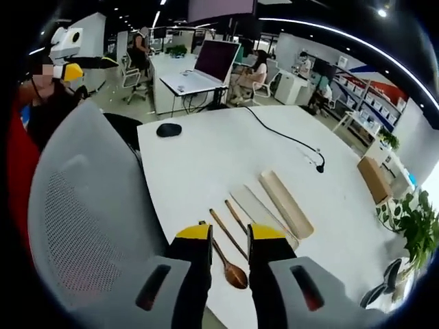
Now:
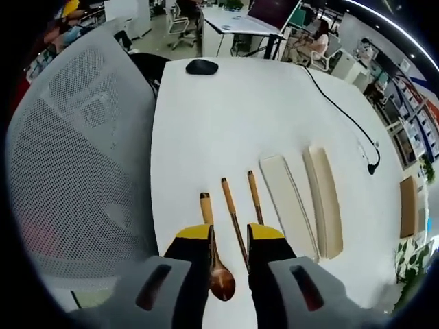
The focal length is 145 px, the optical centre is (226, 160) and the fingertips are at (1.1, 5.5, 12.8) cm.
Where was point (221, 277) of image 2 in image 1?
[234, 272]
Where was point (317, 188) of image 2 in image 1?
[276, 198]
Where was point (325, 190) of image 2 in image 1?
[283, 198]
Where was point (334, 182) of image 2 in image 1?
[287, 190]
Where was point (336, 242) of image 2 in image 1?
[306, 227]
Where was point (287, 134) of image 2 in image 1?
[244, 169]
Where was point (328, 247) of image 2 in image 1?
[301, 232]
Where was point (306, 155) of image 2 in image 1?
[261, 179]
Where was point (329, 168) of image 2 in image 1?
[281, 183]
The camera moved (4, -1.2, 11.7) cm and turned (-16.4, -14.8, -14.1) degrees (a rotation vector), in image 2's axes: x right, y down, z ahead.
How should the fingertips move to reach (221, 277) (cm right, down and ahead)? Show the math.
In image 1: (234, 272)
Lens distortion: significant, but it mostly cancels in the depth
Without the rotation = (234, 272) rotated by (16.4, 14.8, 14.1) degrees = (249, 221)
Shift in y = 221 - 277 = -56 px
Pixels from centre = 221 - 160 = 61 px
Depth = (focal length * move down - pixels from centre * move ahead) / shift = (145 * (-1.2) - 61 * 11.7) / (-56) = (-174 - 713.7) / (-56) = -887.7 / (-56) = 15.9 cm
Right of the camera ≈ -0.8 cm
Down from the camera ≈ 16.9 cm
From the fingertips = (right, down, depth) - fingertips = (-0.8, 16.9, 15.9) - (1.1, 5.5, 12.8) = (-1.9, 11.4, 3.1) cm
Between the fingers? no
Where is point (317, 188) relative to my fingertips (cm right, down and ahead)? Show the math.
In image 1: (276, 198)
Lens distortion: significant, but it mostly cancels in the depth
Without the rotation = (276, 198) rotated by (16.4, 14.8, 14.1) degrees = (312, 174)
Shift in y = 174 - 188 = -14 px
Pixels from centre = 174 - 160 = 14 px
Depth = (focal length * move down - pixels from centre * move ahead) / shift = (145 * (-1.2) - 14 * 11.7) / (-14) = (-174 - 163.8) / (-14) = -337.8 / (-14) = 24.1 cm
Right of the camera ≈ 17.7 cm
Down from the camera ≈ 5.6 cm
From the fingertips = (right, down, depth) - fingertips = (17.7, 5.6, 24.1) - (1.1, 5.5, 12.8) = (16.6, 0.1, 11.3) cm
Between the fingers? no
